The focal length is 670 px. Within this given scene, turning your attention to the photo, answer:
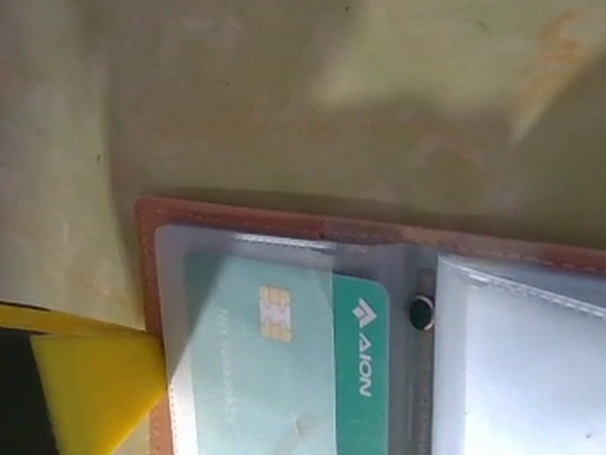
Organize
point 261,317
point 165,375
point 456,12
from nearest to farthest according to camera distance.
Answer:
1. point 456,12
2. point 261,317
3. point 165,375

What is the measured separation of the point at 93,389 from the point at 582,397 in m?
0.099

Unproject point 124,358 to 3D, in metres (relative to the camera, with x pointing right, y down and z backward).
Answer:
(-0.042, 0.031, -0.153)

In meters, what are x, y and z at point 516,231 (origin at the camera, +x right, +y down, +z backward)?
(0.036, 0.001, -0.113)

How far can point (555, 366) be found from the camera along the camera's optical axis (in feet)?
0.351

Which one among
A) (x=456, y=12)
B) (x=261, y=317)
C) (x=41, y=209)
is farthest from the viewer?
(x=41, y=209)

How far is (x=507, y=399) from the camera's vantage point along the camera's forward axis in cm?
11.2

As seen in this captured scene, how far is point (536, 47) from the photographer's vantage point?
4.17 inches

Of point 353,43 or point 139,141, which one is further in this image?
point 139,141

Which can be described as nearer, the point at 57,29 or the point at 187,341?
the point at 187,341

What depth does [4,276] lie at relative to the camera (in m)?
0.221

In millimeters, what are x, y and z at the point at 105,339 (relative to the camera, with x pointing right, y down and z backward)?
(-45, 26, -149)

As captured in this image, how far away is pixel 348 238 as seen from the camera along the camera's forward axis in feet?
0.440

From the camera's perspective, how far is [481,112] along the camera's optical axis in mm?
113

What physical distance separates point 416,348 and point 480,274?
0.064 feet

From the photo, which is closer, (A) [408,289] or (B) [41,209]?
(A) [408,289]

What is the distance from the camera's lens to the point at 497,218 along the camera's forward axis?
11.4 cm

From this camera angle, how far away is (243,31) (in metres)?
0.140

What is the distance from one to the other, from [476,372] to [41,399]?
8.8 centimetres

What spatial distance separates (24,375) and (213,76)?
0.247ft

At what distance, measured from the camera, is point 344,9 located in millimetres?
125

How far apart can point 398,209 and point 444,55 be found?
2.8cm
